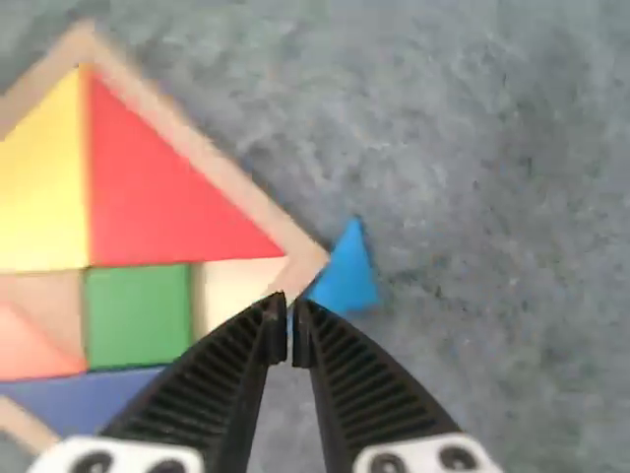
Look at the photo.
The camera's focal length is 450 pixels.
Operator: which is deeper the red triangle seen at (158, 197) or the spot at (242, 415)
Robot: the red triangle seen at (158, 197)
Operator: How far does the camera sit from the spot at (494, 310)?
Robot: about 0.190 m
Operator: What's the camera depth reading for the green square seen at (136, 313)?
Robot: about 0.158 m
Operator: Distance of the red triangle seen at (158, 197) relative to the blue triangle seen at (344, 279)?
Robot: about 0.074 m
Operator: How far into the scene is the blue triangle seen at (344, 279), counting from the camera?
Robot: about 0.172 m
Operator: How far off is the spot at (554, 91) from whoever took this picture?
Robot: about 0.189 m
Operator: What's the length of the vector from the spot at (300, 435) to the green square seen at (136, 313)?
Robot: about 0.082 m
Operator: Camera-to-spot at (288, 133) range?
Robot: about 0.174 m
